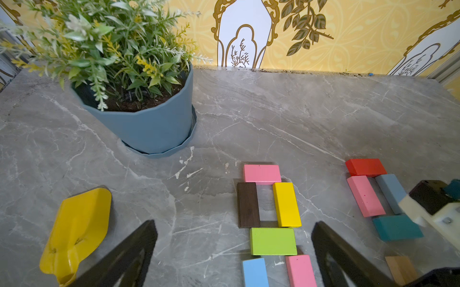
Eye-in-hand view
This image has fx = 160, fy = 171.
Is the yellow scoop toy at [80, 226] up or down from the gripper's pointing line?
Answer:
Down
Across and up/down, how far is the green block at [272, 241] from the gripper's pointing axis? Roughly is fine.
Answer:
Right: 5 cm; down: 12 cm
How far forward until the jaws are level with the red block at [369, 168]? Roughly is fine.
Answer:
18 cm
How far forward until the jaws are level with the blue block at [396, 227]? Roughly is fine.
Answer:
9 cm
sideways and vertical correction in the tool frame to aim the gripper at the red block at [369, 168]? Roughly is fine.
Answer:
Right: 25 cm; down: 9 cm
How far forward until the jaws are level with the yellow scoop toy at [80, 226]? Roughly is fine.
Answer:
7 cm
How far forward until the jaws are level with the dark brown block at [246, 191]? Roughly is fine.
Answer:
12 cm
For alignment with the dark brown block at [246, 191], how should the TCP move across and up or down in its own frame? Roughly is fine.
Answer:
Right: 2 cm; down: 9 cm
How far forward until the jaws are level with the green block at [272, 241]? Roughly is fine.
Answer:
7 cm
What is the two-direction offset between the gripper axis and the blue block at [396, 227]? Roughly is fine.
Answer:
Right: 25 cm; down: 13 cm
